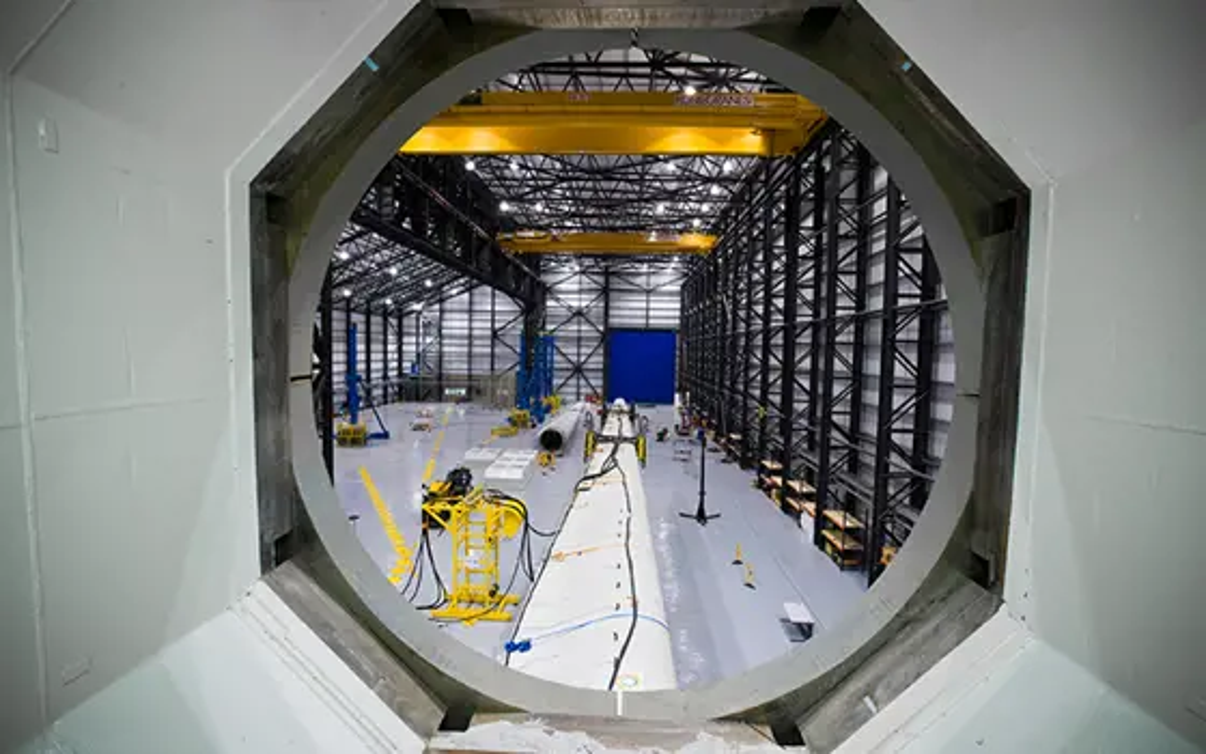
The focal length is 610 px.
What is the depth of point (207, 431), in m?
3.653
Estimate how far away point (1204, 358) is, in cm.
327.5
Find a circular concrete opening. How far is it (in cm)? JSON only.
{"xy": [731, 690], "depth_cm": 426.0}
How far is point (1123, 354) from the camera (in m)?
3.405
